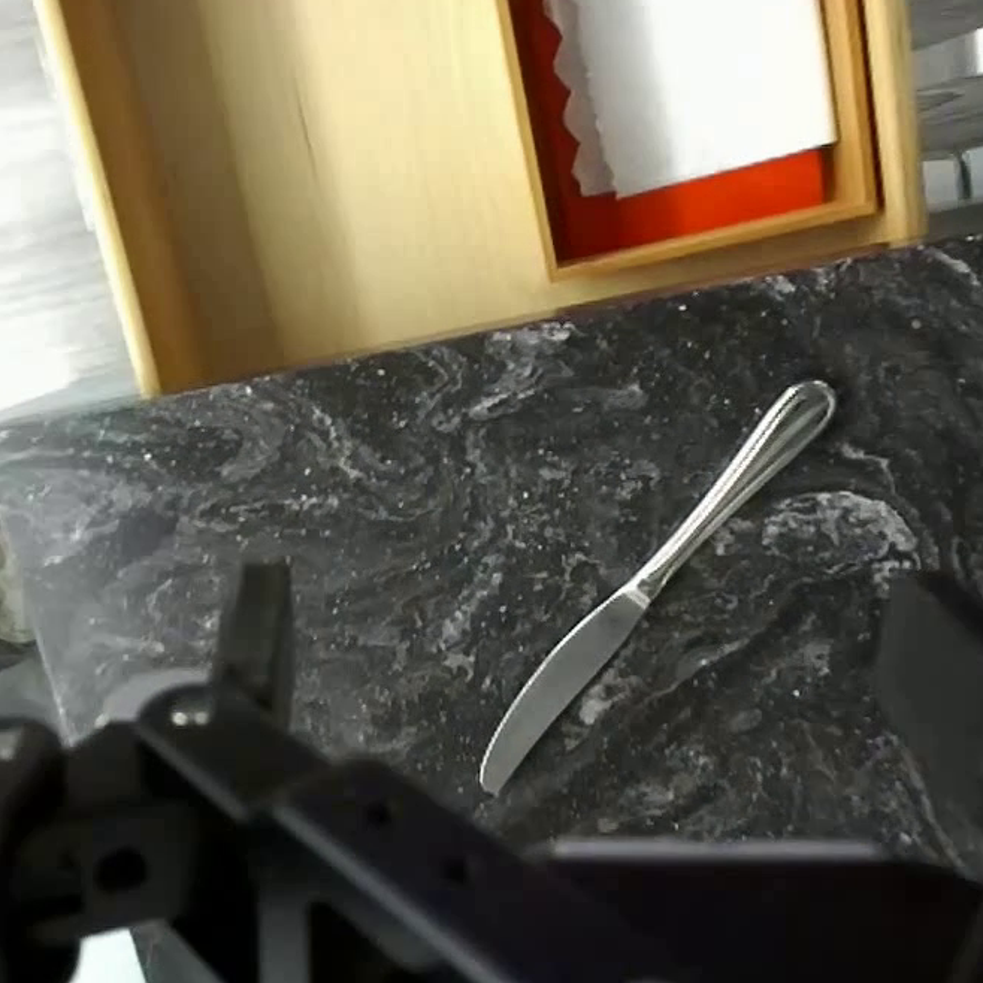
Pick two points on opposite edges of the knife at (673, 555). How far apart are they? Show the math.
Physical size ≈ 22.5 cm
Edges: (480, 770), (828, 384)
Size in pixels = √((828 − 480)² + (770 − 384)²) = 520 px
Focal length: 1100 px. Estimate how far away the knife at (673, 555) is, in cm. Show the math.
Distance from the camera = focal length × physical size / size in pixels = 1100 × 22.5 / 520 = 47.6 cm
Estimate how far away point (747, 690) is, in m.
0.477
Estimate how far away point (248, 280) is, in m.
0.618
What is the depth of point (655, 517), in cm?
46.2
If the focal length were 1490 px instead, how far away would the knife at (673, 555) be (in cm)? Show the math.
Distance from the camera = focal length × physical size / size in pixels = 1490 × 22.5 / 520 = 64.5 cm
